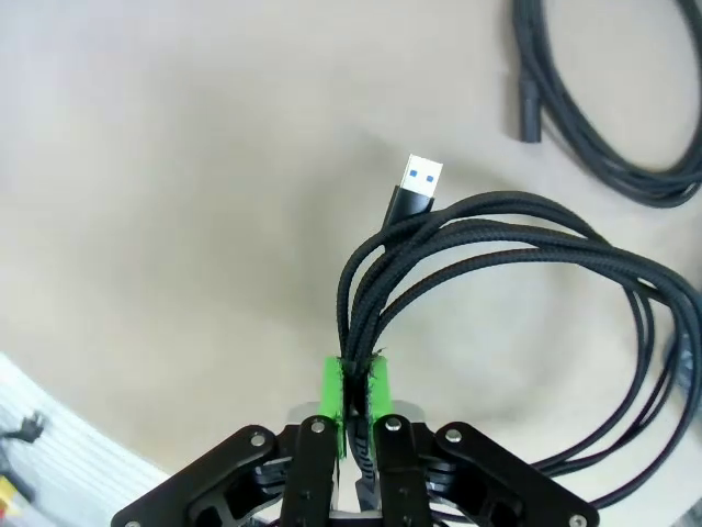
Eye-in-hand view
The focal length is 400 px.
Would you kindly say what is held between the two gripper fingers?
A coiled bundle of braided cable is held between the gripper fingers.
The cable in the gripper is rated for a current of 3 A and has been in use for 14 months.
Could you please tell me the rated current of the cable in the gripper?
3 A
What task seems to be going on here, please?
The gripper seems to be picking up or handling a coiled USB cable.
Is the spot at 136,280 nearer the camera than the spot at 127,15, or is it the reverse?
the spot at 127,15
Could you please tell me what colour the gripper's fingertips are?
The gripper's fingertips are bright green.
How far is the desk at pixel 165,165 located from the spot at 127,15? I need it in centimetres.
8.5 cm
